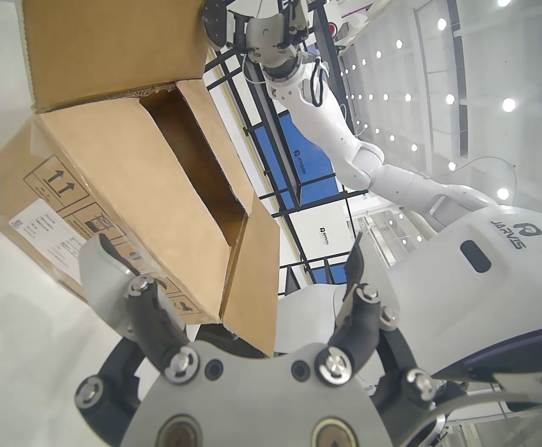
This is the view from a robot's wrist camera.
Operator: Depth estimate for the box at pixel (126, 178), please. Tell me briefly.
Robot: Approximately 0.16 m.
Operator: Estimate how far from the lens the point at (449, 57) is. Tell me briefly.
Robot: Around 3.10 m.
Operator: What's the distance from my viewpoint to the point at (437, 74)? Tell me briefly.
Robot: About 3.46 m from the camera.
Operator: Which has the larger depth value, the point at (42, 330) or the point at (471, 314)? Tell me briefly.
Robot: the point at (471, 314)
Operator: The point at (160, 141) is how far from the camera? Tell me briefly.
Robot: 0.21 m.
Operator: What's the camera depth reading for the point at (312, 151)? Answer in a sentence.
Robot: It's about 3.03 m away.
Operator: The point at (429, 96) — depth? Tell me briefly.
Robot: About 3.81 m from the camera.
